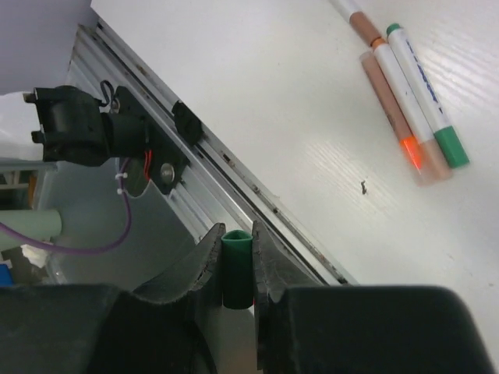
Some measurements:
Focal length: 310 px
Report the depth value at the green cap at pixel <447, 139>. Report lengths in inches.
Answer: Close to 8.7 inches.
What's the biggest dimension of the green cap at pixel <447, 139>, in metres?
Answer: Approximately 0.029 metres.
